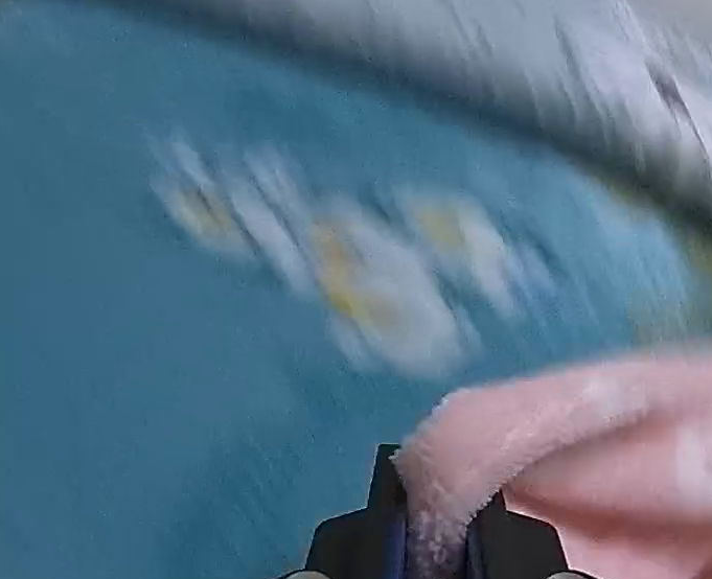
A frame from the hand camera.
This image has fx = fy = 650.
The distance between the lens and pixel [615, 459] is 126 mm.
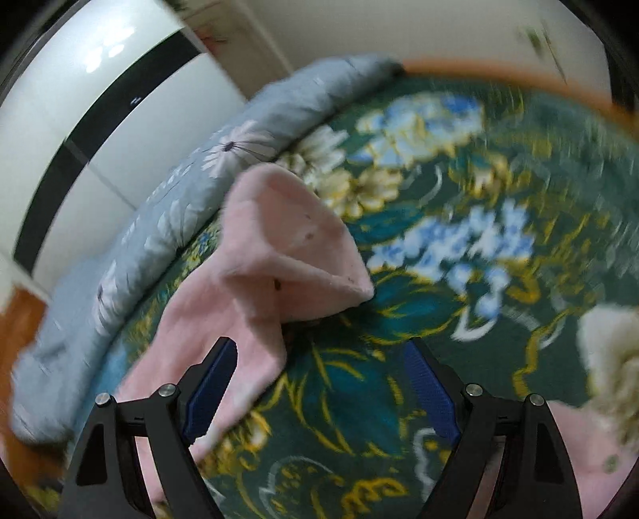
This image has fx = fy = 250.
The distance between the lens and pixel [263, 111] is 363 mm.
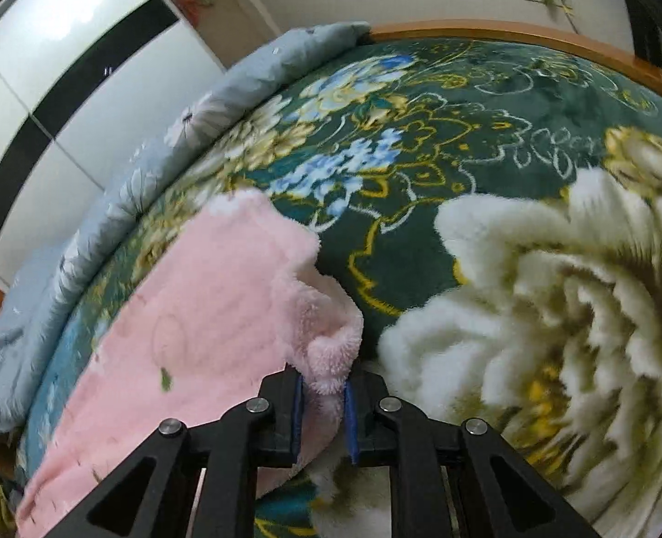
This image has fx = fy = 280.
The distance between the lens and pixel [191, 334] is 143 mm.
